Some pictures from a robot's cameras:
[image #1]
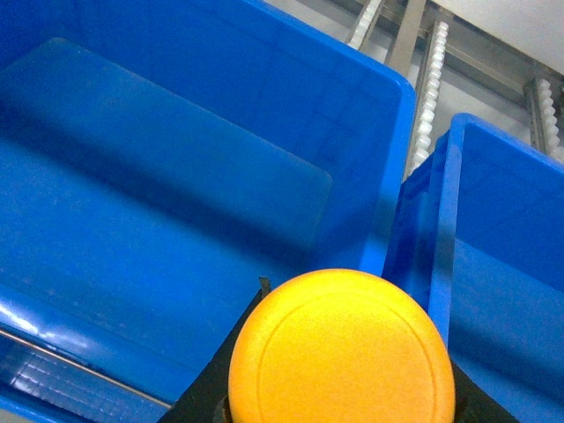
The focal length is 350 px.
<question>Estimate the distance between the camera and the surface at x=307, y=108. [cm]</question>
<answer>39.0</answer>
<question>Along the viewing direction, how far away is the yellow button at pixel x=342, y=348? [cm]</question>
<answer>6.2</answer>
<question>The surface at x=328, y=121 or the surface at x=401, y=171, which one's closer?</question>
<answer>surface at x=401, y=171</answer>
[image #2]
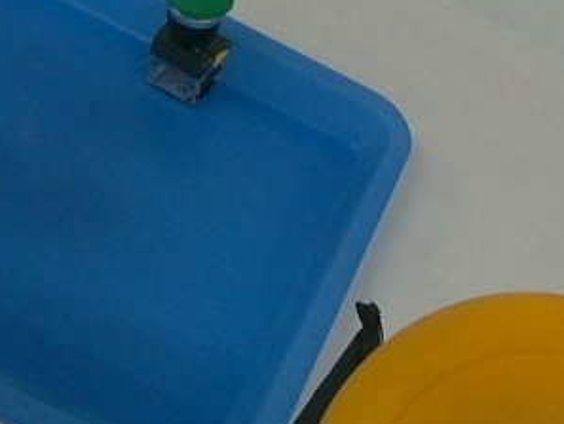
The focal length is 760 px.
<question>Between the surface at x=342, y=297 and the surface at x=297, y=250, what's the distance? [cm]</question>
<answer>5.4</answer>
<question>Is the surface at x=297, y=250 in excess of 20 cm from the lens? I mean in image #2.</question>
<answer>Yes</answer>
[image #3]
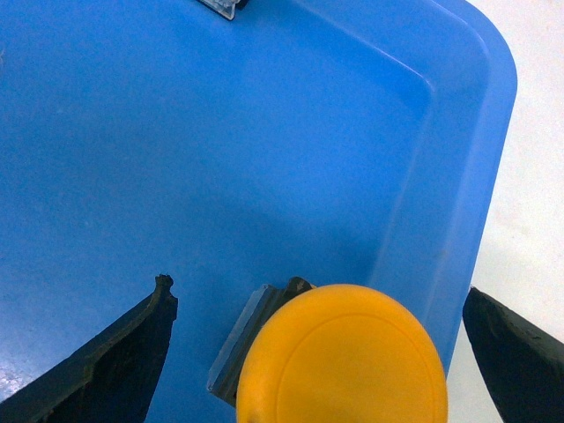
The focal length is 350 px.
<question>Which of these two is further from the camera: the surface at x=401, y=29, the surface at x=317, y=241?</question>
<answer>surface at x=401, y=29</answer>
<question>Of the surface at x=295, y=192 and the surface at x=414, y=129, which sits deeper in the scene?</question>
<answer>surface at x=414, y=129</answer>
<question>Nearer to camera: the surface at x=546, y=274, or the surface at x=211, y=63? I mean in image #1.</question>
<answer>surface at x=211, y=63</answer>
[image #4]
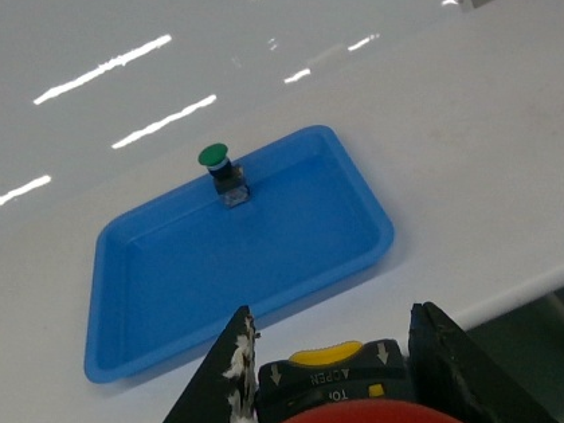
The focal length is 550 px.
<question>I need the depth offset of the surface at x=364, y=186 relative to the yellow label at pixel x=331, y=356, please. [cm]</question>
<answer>46.2</answer>
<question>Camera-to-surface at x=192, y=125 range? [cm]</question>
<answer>84.7</answer>
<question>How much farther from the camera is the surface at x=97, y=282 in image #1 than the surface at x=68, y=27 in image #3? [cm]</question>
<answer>18.0</answer>
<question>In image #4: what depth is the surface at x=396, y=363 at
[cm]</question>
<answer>9.3</answer>
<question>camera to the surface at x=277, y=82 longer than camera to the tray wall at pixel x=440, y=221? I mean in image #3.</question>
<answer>Yes</answer>
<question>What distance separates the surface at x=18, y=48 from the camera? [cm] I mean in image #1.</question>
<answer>39.6</answer>
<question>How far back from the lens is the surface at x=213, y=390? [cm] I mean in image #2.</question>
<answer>36.8</answer>
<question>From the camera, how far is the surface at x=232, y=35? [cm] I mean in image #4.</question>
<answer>81.6</answer>
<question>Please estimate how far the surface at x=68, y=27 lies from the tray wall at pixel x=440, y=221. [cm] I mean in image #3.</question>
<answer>16.4</answer>
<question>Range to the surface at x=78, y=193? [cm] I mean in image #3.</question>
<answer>12.4</answer>
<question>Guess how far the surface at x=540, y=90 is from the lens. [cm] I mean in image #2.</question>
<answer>55.8</answer>
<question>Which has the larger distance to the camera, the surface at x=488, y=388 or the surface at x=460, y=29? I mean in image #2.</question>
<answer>surface at x=460, y=29</answer>
